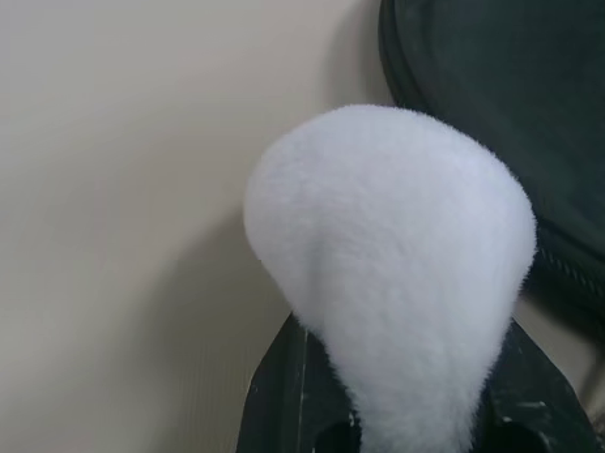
[request] Distance from camera to the white fluffy pompom at pixel (391,291): does it exceed 4 centimetres?
[reply] Yes.
[request] Depth to point (384,45), please. Write numbers in words.
[reply] Fourteen centimetres.
[request] Find the distance between point (328,146) and the camera. Write numbers in words.
[reply] Seven centimetres.
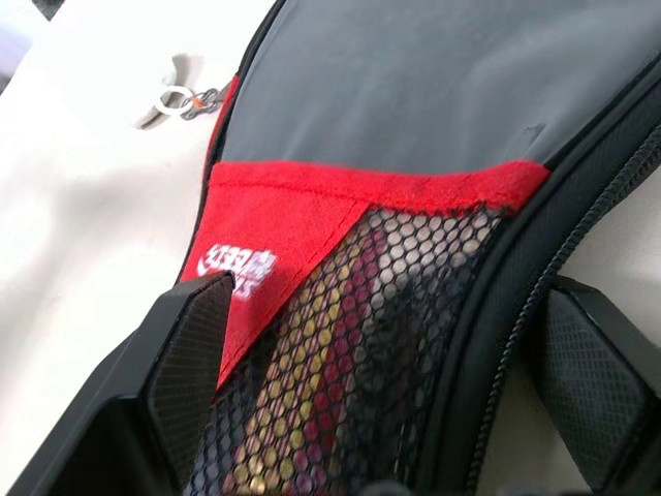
[request] Distance from camera to the paddle at pixel (341,341): does it exceed 4 centimetres?
[reply] Yes.
[request] Depth to point (594,122), please. Write numbers in words.
[reply] Nine centimetres.
[request] Find the distance between point (443,338) and the camera. Write numbers in words.
[reply] Eight centimetres.
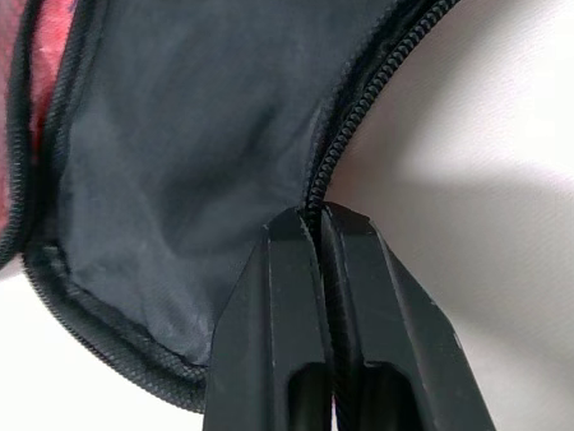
[request] Distance from camera to the black case at pixel (207,65): does it exceed 8 centimetres?
[reply] Yes.
[request] Depth to point (533,383), please. Write numbers in words.
[reply] Nine centimetres.
[request] Find the distance between the desk at pixel (550,194) and the camera. Write numbers in words.
[reply] Ten centimetres.
